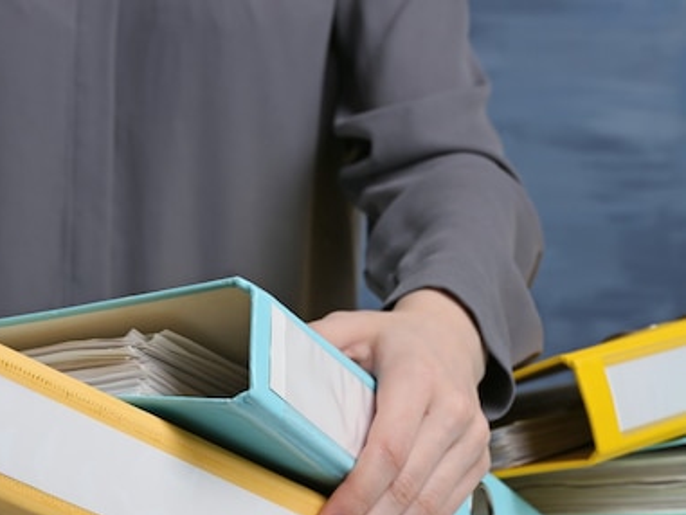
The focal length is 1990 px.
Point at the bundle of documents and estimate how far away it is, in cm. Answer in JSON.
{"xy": [144, 364], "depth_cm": 105.8}
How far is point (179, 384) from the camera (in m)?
1.081
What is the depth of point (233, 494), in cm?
106.8
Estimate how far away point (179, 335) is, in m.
1.065
